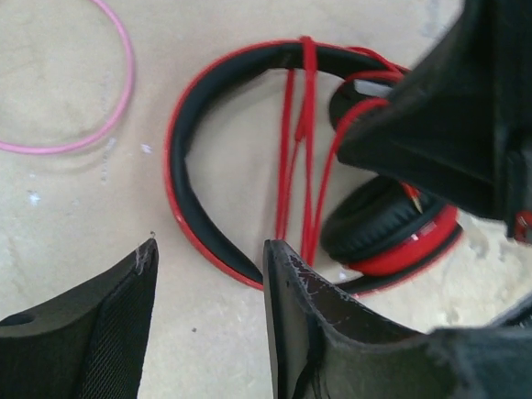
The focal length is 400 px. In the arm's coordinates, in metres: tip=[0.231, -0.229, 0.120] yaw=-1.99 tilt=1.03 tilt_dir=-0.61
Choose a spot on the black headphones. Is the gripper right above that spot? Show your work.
Black headphones: at (386, 238)
Where the gripper would land: (174, 249)
Offset right in the picture ≈ 0.102 m
Offset up in the picture ≈ 0.007 m
Picture right, in the arm's axes = (cos(yaw), sin(yaw)) = (cos(-1.99), sin(-1.99)) = (-0.407, -0.913)
Picture up, in the arm's axes = (-sin(yaw), cos(yaw)) = (0.913, -0.407)
Move = offset right × picture right + offset up × picture up = 0.102 × (-0.407, -0.913) + 0.007 × (0.913, -0.407) = (-0.035, -0.096) m
Goal = tip + move = (0.231, -0.229) + (-0.035, -0.096) = (0.196, -0.325) m
Length of the move = √((-0.035)² + (-0.096)²) = 0.102 m
Lined up (within 0.02 m)? 0.102 ≥ 0.02, so no
